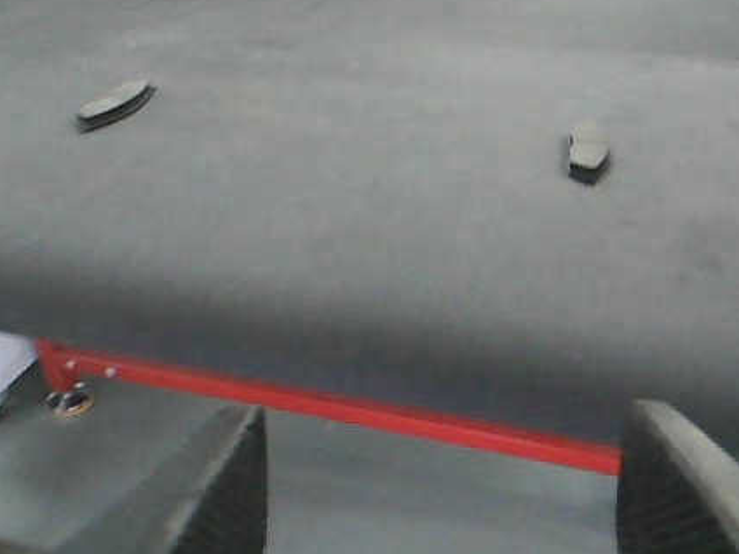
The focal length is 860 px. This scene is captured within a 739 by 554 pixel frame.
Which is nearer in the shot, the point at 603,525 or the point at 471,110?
the point at 471,110

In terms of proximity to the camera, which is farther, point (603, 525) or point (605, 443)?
point (603, 525)

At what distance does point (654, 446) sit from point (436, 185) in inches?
25.11

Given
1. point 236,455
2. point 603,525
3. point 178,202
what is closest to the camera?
point 236,455

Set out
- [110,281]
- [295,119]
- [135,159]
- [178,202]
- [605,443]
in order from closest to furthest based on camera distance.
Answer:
[605,443]
[110,281]
[178,202]
[135,159]
[295,119]

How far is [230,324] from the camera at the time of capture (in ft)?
2.029

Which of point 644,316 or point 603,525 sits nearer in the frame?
point 644,316

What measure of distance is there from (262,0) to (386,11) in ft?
0.613

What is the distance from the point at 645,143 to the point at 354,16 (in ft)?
1.696

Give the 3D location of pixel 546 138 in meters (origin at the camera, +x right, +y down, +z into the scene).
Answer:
(0.169, -0.132, 0.806)

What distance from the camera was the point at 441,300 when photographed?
59.9cm

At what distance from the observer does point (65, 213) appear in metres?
0.717

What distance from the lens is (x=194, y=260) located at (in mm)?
654

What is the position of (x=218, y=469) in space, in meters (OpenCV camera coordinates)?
(-0.016, 0.021, 0.097)

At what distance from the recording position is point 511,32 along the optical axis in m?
1.091

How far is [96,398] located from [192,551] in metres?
1.731

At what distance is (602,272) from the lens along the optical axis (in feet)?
2.011

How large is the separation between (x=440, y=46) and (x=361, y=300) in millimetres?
542

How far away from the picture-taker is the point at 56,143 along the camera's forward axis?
828 millimetres

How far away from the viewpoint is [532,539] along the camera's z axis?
1378 millimetres

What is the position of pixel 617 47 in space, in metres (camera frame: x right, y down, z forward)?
(0.305, -0.282, 1.031)

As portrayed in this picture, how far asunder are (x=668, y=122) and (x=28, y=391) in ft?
4.475

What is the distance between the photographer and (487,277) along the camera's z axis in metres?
0.613
